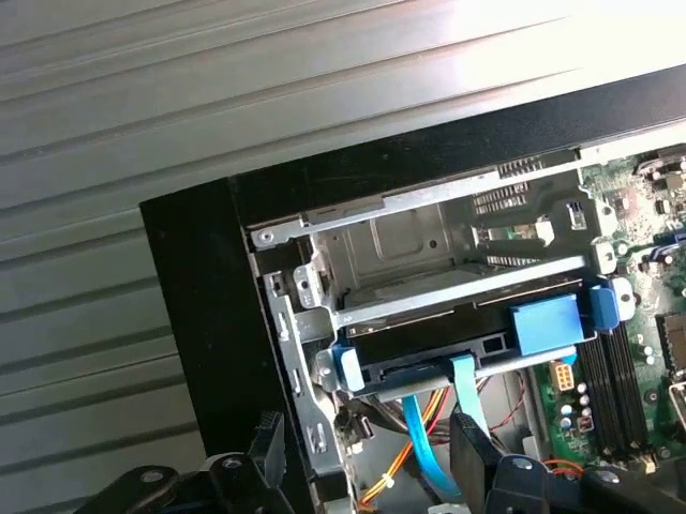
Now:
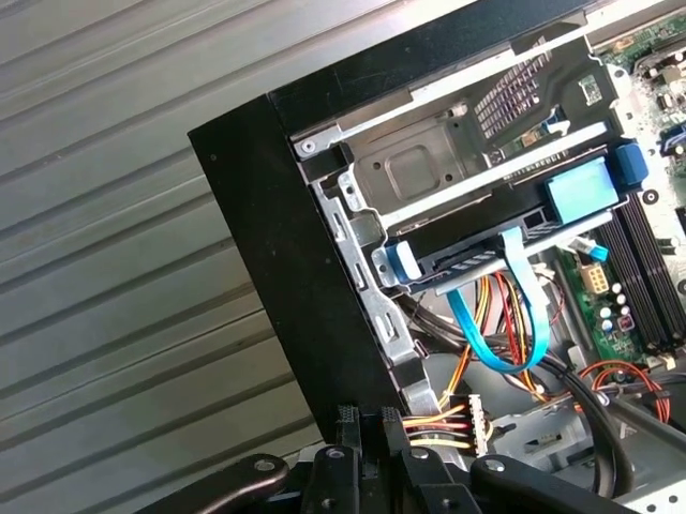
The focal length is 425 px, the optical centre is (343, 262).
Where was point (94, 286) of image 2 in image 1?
[54, 291]
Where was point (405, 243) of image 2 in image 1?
[352, 351]
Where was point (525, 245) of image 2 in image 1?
[479, 370]
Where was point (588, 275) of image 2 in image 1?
[556, 370]
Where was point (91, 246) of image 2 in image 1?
[58, 250]
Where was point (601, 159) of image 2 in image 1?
[573, 296]
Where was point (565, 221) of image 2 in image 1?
[524, 352]
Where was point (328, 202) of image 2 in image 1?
[277, 300]
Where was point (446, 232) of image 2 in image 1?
[399, 343]
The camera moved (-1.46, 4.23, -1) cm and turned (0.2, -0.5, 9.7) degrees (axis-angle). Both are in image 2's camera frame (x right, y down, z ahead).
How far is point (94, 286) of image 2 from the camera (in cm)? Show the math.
Same point in image 1: (54, 291)
Lens distortion: small
With the camera's turn undone = (54, 291) rotated by (-0.2, 0.5, -9.7) degrees = (68, 340)
Shift in y = 340 - 286 = 54 px
Pixels from centre = 340 - 262 = 78 px
Depth = (focal length · move down - pixels from centre · move ahead) / shift = (425 · 4.23 - 78 · (-1)) / 54 = (1797.75 - (-78)) / 54 = 1875.75 / 54 = 34.7 cm
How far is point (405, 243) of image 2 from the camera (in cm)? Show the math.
Same point in image 1: (352, 351)
Lens distortion: small
With the camera's turn undone = (352, 351) rotated by (-0.2, 0.5, -9.7) degrees = (371, 349)
Shift in y = 349 - 243 = 106 px
Pixels from centre = 349 - 262 = 87 px
Depth = (focal length · move down - pixels from centre · move ahead) / shift = (425 · 4.23 - 87 · (-1)) / 106 = (1797.75 - (-87)) / 106 = 1884.75 / 106 = 17.8 cm
